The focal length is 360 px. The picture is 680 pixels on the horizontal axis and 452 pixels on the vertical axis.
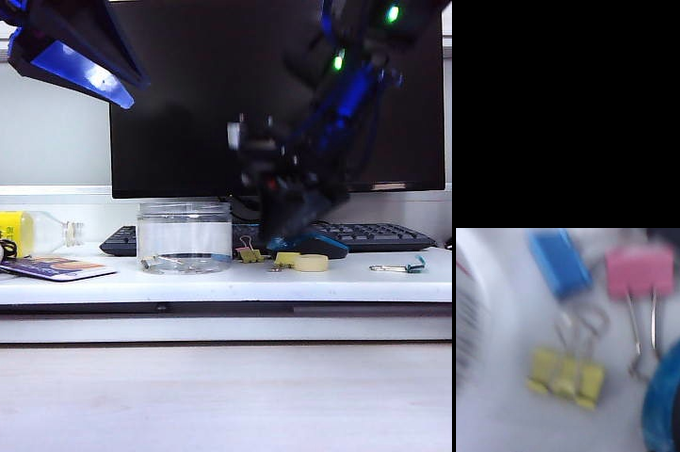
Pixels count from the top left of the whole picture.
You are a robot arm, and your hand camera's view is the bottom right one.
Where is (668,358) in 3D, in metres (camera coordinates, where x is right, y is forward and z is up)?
(0.034, 0.119, -0.006)

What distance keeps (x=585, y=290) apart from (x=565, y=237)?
2.1 centimetres

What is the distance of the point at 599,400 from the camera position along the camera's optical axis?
0.135 metres

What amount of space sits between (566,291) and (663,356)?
0.043 m

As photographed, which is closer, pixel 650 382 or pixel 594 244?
pixel 650 382

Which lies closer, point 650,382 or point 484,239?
point 650,382

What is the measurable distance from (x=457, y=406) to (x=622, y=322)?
0.221ft

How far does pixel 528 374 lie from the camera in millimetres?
138

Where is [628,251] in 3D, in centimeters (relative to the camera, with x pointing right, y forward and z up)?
(2.3, 13.6, 3.4)

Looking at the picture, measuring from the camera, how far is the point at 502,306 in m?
0.143

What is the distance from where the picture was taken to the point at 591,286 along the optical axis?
0.461 ft

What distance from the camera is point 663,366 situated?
117 mm

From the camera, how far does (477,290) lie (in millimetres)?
132

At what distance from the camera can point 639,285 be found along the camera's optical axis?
133 mm

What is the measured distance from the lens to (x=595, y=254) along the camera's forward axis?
0.463 feet

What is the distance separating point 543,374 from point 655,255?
0.197ft

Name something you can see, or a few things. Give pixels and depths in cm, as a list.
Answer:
- small pale-yellow binder clip (568, 374): 13.0 cm
